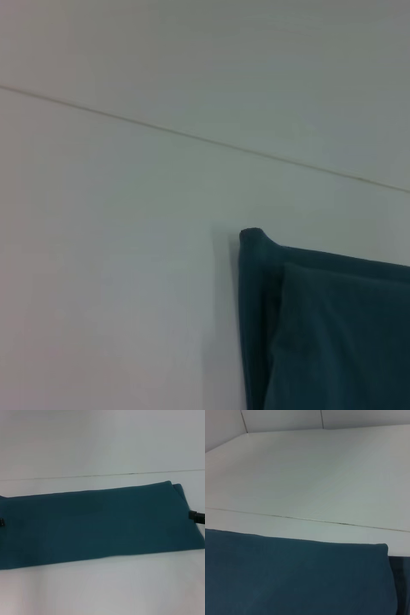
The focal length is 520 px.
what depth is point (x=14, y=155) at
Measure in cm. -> 28.2 centimetres
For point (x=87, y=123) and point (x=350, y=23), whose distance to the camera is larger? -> point (x=350, y=23)
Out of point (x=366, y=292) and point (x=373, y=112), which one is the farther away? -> point (x=373, y=112)
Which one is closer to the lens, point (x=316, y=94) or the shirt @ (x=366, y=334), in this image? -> the shirt @ (x=366, y=334)
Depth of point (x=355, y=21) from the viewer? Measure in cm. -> 56.1 centimetres
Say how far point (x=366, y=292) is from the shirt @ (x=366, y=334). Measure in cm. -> 2.5 centimetres
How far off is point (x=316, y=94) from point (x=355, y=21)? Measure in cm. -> 18.0 centimetres
